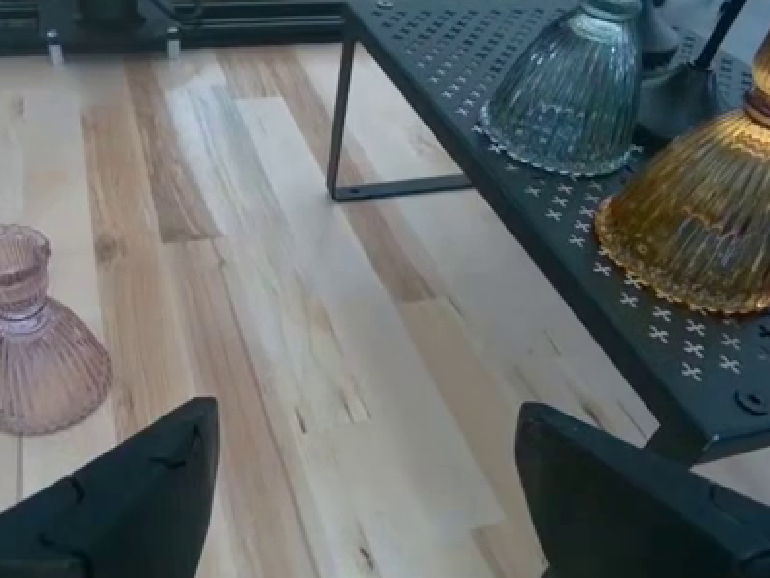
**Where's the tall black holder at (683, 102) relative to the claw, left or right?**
Right.

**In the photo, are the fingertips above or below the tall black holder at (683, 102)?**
Below.

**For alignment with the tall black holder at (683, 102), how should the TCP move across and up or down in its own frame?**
Right by 162 millimeters, up by 47 millimeters.

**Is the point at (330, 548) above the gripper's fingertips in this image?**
No.

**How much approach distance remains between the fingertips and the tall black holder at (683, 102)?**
About 214 millimeters.

